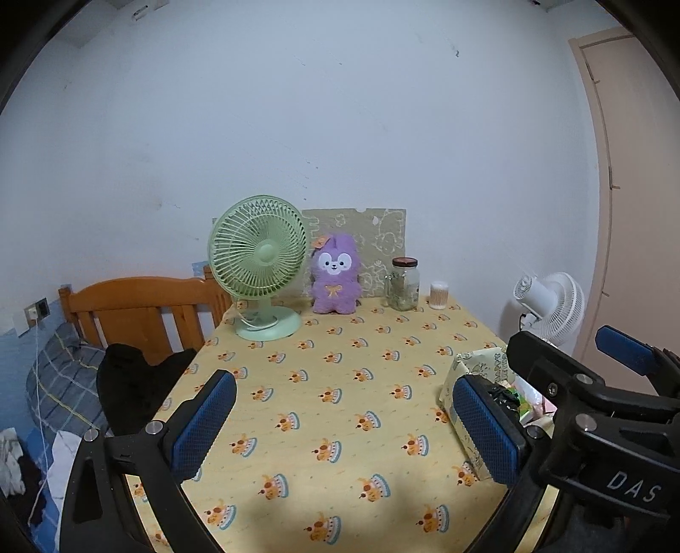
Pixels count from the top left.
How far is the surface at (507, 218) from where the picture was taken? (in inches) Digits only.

30.7

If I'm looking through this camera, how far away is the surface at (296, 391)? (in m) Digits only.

0.424

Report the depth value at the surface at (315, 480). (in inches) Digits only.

10.2

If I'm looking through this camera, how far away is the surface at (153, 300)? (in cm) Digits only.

74.4

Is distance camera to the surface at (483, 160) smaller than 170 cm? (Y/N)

Y

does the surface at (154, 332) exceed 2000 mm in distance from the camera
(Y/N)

N

